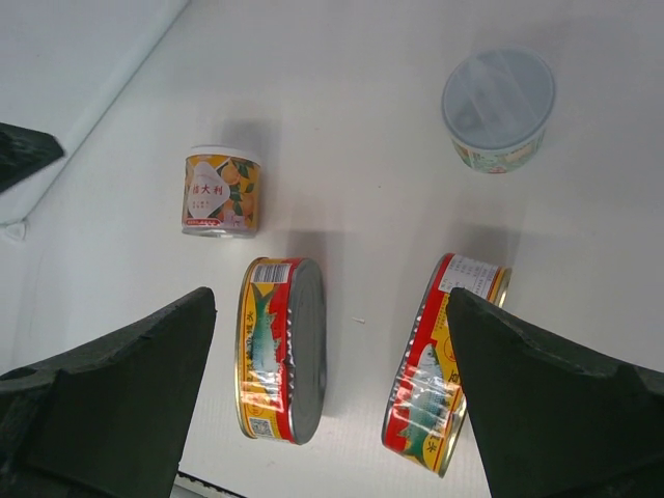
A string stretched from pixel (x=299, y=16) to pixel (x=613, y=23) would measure 10.4 inches.
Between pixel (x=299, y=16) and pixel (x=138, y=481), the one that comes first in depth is pixel (x=138, y=481).
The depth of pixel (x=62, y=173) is 19.7 inches.
